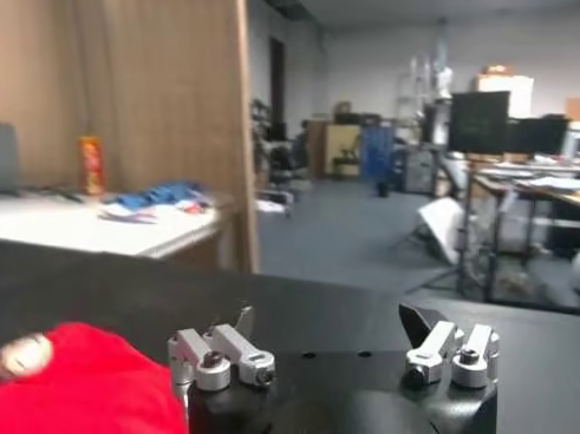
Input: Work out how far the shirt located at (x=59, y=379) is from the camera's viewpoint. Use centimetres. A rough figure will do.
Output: 36
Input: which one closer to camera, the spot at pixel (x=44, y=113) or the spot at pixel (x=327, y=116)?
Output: spot at pixel (x=44, y=113)
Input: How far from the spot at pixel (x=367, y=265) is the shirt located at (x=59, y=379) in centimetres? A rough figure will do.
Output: 276
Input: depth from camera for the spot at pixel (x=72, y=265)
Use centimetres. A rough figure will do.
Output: 74
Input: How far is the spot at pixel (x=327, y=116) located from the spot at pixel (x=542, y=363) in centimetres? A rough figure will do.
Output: 730
